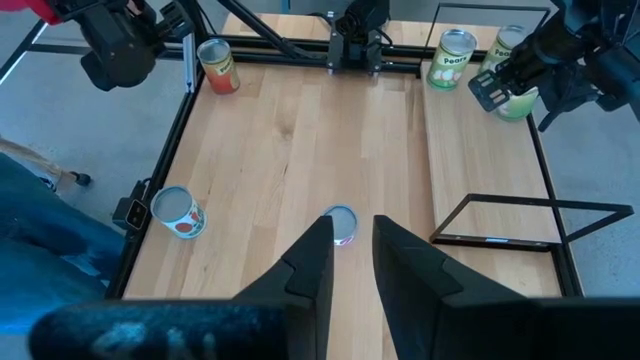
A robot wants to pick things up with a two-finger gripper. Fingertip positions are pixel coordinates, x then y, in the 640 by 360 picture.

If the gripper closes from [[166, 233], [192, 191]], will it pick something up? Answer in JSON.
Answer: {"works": true}

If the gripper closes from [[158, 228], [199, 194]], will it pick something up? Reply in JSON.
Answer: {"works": true}

